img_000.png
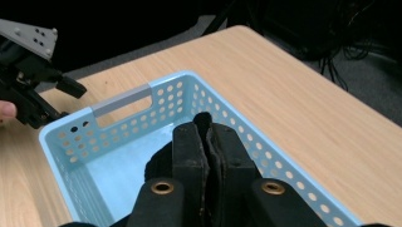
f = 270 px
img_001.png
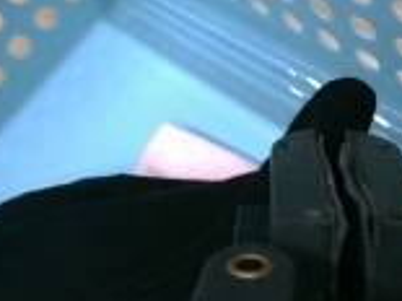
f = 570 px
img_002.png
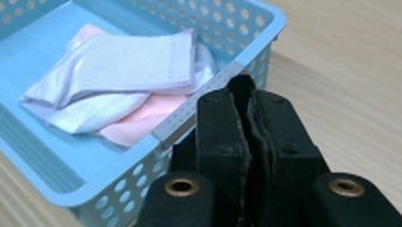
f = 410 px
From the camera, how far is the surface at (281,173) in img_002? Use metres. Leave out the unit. 0.08
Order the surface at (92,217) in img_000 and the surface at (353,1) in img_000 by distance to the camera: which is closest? surface at (92,217) in img_000
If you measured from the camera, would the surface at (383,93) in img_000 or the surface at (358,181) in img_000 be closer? surface at (358,181) in img_000
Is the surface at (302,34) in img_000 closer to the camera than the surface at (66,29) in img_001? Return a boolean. false
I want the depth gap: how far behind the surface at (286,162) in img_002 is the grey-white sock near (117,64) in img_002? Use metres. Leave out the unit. 0.29
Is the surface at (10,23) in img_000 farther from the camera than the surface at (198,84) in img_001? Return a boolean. true
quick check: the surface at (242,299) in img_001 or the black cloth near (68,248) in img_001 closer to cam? surface at (242,299) in img_001
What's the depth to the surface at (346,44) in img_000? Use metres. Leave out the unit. 1.80
